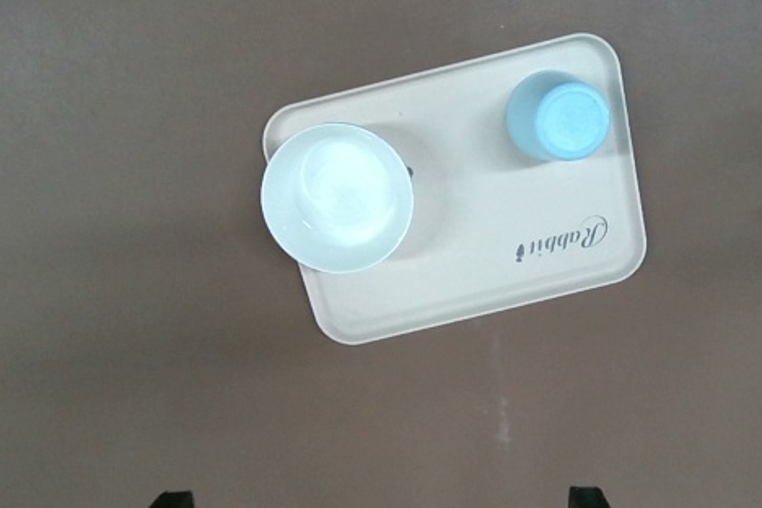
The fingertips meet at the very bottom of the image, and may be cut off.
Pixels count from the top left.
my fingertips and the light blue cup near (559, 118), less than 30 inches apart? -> Yes.
